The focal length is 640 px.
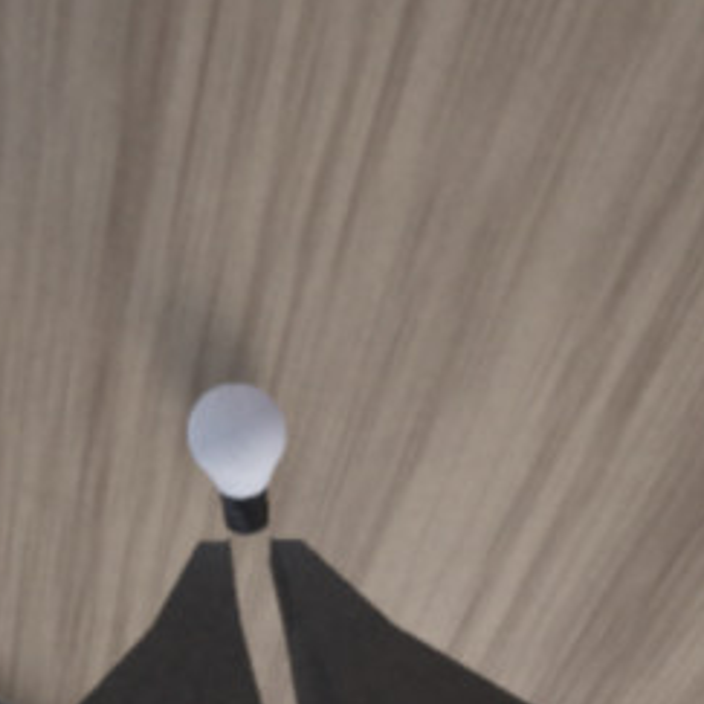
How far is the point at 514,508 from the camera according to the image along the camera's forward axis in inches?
7.53

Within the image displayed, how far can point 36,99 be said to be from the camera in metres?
0.120

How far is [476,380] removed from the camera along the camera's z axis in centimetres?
17.2

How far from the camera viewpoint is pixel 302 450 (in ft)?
0.551

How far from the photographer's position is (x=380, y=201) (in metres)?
0.148

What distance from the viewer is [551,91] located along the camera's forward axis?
5.88 inches

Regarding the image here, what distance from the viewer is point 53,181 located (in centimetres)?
12.7

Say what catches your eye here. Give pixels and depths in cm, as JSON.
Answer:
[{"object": "bulb", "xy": [239, 450], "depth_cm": 13.7}]

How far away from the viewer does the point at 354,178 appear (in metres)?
0.145
